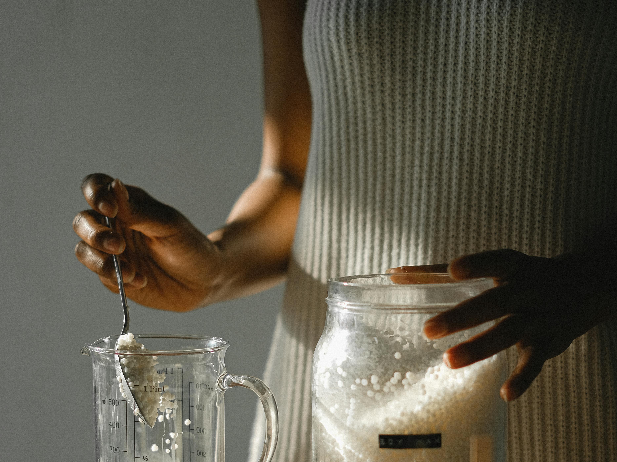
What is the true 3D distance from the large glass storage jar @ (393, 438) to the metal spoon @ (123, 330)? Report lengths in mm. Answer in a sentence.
The distance separating the large glass storage jar @ (393, 438) and the metal spoon @ (123, 330) is roughly 229mm.
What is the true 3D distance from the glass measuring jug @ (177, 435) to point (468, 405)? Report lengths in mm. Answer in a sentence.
The distance separating the glass measuring jug @ (177, 435) and point (468, 405) is roughly 223mm.
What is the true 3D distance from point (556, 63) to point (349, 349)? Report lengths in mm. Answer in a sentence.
The distance separating point (556, 63) and point (349, 349) is roughly 444mm.
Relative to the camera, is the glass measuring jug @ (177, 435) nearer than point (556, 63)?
Yes.
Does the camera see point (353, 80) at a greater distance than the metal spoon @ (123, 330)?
Yes.
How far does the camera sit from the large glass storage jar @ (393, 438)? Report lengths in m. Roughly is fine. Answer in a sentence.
Measured from the camera, the large glass storage jar @ (393, 438) is 1.01m away.
